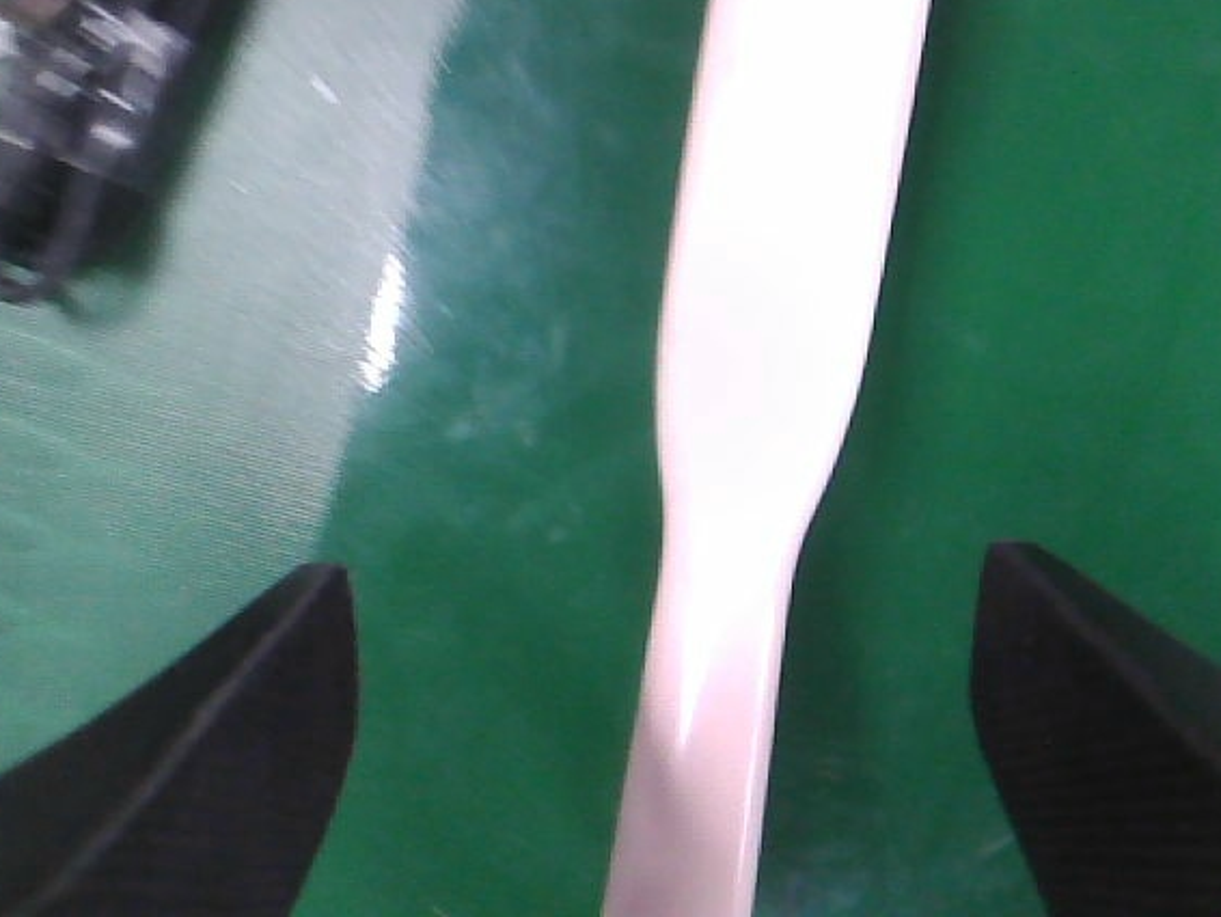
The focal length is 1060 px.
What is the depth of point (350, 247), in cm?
24.9
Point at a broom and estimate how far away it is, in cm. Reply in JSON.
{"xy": [801, 208], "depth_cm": 19.6}
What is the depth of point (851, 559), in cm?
25.1
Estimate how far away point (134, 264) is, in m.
0.25
